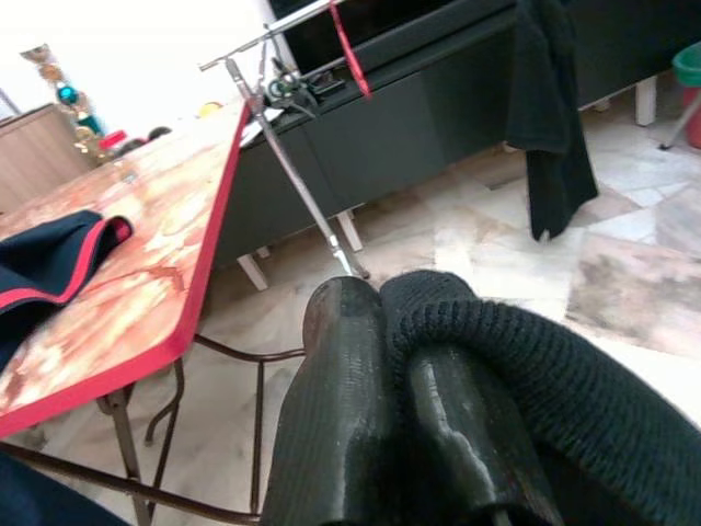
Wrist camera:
How far is point 543,174 from where the picture was taken (centimeters)? A rough figure will do. Answer: 97
Estimate the extra distance from the camera to point 34,373 compared with point 412,340. Answer in centimeters. A rough figure will do. Answer: 29
What's the range from the camera to point 237,75 (centimeters)? A rough figure will do. Answer: 86
